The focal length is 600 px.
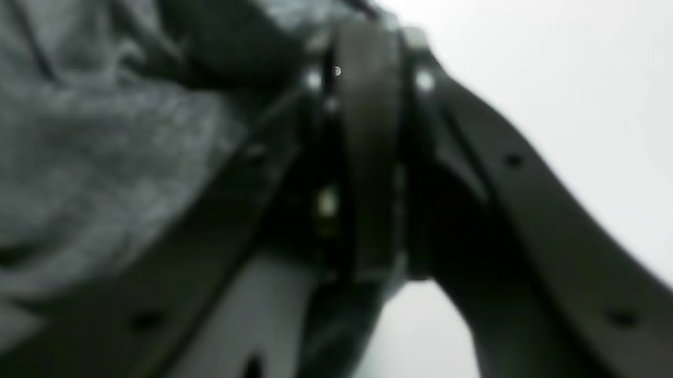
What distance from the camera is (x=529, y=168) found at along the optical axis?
8.1cm

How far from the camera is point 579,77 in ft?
0.857

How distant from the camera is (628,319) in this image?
0.189 ft

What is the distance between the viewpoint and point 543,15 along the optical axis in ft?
0.866

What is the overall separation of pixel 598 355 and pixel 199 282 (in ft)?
0.133

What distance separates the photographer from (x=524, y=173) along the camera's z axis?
0.263 ft

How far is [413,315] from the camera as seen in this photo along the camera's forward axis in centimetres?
23.6

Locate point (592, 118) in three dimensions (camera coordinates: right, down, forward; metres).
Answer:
(0.115, -0.032, 0.259)

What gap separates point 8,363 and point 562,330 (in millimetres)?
51

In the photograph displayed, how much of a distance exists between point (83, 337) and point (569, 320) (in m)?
0.046

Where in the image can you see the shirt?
(49, 80)

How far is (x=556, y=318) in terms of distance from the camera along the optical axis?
0.060m

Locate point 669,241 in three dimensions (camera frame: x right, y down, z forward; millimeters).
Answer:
(145, 23, 254)

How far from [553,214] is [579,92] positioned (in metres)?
0.211

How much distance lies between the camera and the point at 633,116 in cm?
26.1
